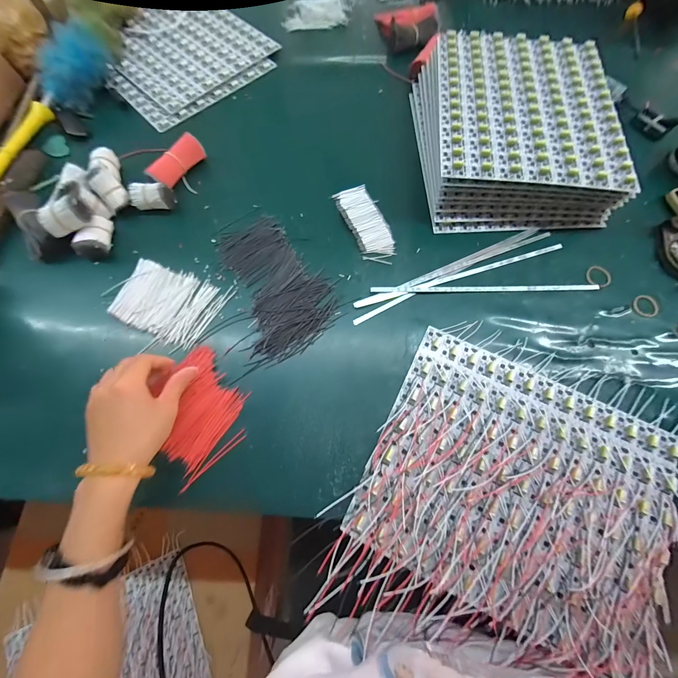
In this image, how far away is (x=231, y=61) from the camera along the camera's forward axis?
0.53 meters

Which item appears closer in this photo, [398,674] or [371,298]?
[398,674]

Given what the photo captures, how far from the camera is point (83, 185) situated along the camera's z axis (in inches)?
15.76

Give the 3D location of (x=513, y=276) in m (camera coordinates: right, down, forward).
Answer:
(0.230, -0.082, 0.402)

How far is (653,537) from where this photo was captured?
11.64 inches

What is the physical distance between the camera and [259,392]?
1.146ft

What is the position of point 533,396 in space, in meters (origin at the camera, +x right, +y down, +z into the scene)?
(0.219, 0.064, 0.343)

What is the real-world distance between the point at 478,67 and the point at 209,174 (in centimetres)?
43.5

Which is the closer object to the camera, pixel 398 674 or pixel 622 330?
pixel 398 674

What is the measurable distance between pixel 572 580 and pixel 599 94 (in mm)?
616

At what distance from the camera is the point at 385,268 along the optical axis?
41.0cm

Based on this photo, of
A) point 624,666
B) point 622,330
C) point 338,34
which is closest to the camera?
point 624,666

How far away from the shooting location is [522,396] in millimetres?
343

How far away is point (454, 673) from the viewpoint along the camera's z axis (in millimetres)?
196

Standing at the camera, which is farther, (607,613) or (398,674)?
(607,613)

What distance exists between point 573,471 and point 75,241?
0.64 m

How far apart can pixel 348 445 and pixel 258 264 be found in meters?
0.26

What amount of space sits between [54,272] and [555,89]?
0.74m

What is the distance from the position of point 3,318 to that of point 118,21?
1.829 ft

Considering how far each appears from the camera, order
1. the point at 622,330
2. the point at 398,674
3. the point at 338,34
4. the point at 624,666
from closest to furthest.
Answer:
1. the point at 398,674
2. the point at 624,666
3. the point at 622,330
4. the point at 338,34

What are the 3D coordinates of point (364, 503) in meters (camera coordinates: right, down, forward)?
(0.025, 0.167, 0.308)

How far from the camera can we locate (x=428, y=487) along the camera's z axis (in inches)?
12.14

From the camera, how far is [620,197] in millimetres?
393
